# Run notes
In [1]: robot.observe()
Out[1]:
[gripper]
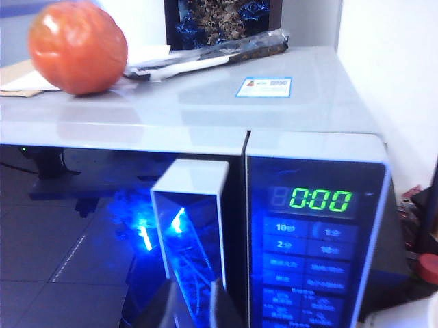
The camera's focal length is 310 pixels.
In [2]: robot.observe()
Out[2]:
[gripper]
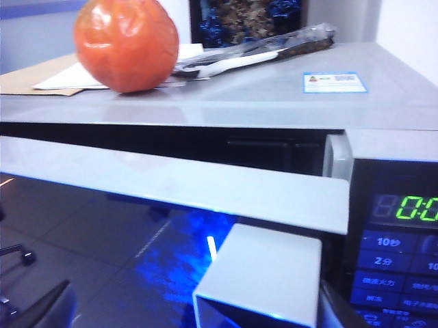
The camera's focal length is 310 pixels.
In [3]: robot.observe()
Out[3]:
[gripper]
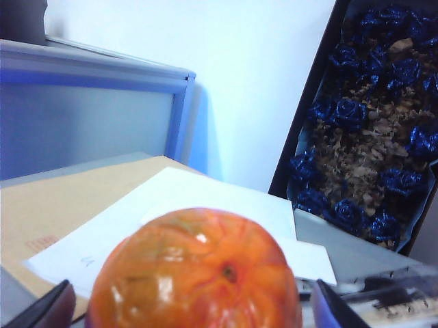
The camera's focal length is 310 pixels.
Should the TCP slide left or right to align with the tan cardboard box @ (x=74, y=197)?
Should be left.
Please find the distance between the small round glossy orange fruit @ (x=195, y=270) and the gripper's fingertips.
Estimated at 6mm.
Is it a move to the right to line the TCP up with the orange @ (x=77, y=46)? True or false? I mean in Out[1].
false
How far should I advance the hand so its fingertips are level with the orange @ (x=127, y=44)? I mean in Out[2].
Approximately 165mm.
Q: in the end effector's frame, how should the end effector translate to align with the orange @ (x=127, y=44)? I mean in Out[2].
The offset is 61mm left and 38mm up.
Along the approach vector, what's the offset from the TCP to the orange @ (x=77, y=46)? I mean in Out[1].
About 189mm.
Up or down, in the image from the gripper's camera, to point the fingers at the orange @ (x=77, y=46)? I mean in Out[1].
Go up.
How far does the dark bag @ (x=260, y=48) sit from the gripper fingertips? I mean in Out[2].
The dark bag @ (x=260, y=48) is 311mm away.
